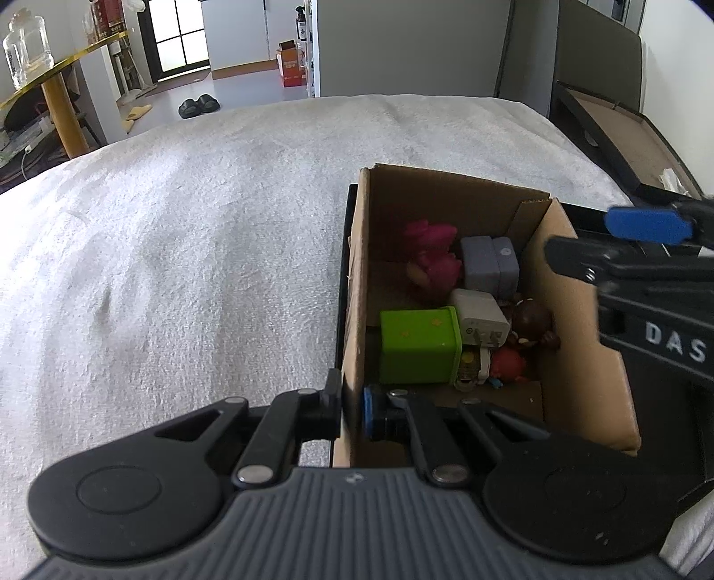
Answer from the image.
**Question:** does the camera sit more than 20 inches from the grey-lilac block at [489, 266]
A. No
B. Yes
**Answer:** A.

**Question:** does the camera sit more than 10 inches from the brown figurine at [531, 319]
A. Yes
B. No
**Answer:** B.

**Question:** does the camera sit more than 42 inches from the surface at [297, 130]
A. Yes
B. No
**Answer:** B.

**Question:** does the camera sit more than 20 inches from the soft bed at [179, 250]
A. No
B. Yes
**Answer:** A.

